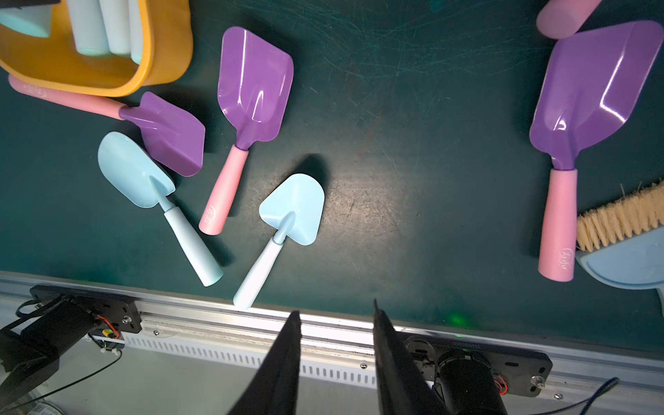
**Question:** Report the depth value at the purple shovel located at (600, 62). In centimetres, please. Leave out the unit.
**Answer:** 17.9

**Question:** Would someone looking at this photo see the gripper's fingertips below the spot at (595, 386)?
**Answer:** no

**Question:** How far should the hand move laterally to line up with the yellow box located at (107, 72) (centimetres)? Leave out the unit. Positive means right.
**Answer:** -21.5

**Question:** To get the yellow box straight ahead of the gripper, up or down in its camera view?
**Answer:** up

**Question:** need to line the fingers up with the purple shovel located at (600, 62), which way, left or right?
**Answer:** right

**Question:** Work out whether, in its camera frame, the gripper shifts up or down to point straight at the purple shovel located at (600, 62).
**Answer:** up

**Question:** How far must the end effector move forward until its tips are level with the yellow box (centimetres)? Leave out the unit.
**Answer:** 18.1

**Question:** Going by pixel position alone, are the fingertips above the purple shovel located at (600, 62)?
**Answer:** no

